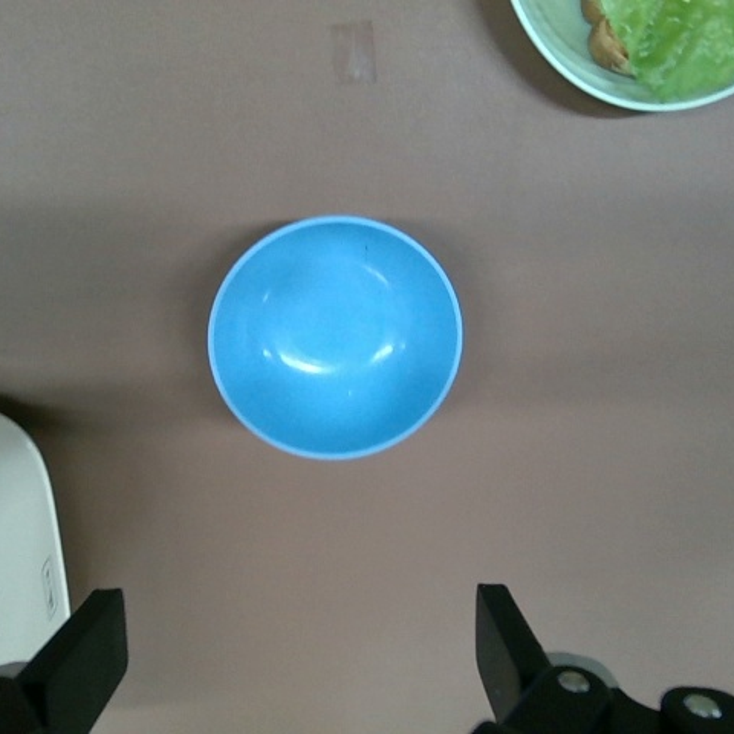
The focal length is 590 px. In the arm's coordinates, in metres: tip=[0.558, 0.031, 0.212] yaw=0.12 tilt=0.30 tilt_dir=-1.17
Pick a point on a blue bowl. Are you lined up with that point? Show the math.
Blue bowl: at (334, 332)
Going straight down, the gripper lands at: (293, 353)
Offset right in the image ≈ 0.025 m
Offset up in the image ≈ 0.011 m
Image right, in the arm's axes = (cos(yaw), sin(yaw)) = (cos(0.12), sin(0.12)) = (0.993, 0.120)
Image up, in the arm's axes = (-sin(yaw), cos(yaw)) = (-0.120, 0.993)
Move = offset right × image right + offset up × image up = 0.025 × (0.993, 0.120) + 0.011 × (-0.120, 0.993) = (0.024, 0.014) m
New position = tip + move = (0.558, 0.031) + (0.024, 0.014) = (0.582, 0.045) m
Length of the move = √(0.024² + 0.014²) = 0.028 m
Lined up (within 0.02 m)? 0.028 ≥ 0.02, so no
